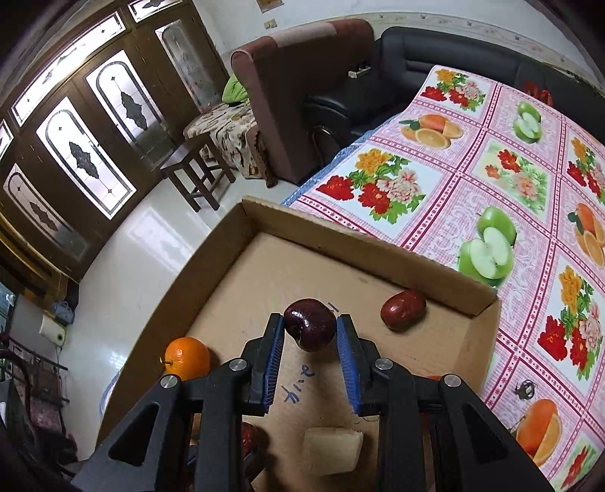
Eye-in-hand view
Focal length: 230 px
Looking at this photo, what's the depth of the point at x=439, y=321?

It's 0.134 meters away.

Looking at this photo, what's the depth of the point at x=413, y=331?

It's 0.135 meters away.

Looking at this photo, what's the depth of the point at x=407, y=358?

It's 0.127 meters away.

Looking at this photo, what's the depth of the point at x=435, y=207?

It's 0.180 meters away.

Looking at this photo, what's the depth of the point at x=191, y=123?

It's 1.893 meters away.

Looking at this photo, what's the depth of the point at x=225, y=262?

It's 0.190 meters away.

